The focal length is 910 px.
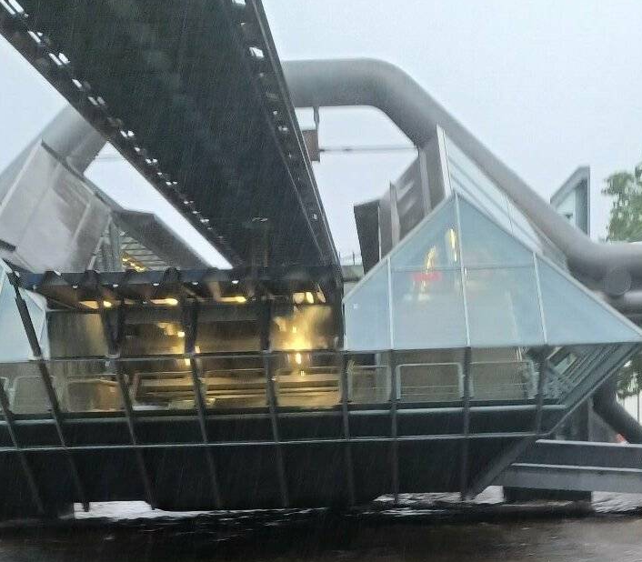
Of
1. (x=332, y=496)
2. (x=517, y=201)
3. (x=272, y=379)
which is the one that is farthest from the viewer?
(x=517, y=201)

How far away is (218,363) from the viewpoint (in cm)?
1753

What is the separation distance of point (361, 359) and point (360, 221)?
18.0 metres

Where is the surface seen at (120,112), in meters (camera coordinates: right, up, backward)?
(-4.60, 3.87, -21.42)

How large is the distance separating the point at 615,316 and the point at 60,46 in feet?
37.7

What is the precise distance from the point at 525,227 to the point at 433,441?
22.5 feet

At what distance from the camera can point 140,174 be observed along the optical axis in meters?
28.3

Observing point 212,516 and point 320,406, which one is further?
point 212,516

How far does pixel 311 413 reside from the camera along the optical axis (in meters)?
17.2

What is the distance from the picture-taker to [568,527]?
21792 millimetres

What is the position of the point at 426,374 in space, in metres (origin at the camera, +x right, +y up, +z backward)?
(1.94, -1.73, -16.73)

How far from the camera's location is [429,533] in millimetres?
21487

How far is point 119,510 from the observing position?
97.6 feet

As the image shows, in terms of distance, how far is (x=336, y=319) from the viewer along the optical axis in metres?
17.8

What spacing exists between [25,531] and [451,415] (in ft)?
42.1

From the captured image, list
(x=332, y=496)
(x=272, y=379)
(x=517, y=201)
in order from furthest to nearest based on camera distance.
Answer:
(x=517, y=201) > (x=332, y=496) > (x=272, y=379)

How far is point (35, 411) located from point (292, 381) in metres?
4.79

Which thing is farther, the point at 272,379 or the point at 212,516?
the point at 212,516

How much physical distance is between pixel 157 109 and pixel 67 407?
7.49 m

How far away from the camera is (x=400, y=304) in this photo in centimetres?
1654

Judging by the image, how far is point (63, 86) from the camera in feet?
64.0

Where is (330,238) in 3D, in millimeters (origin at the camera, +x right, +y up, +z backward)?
(484, 1982, -43546)
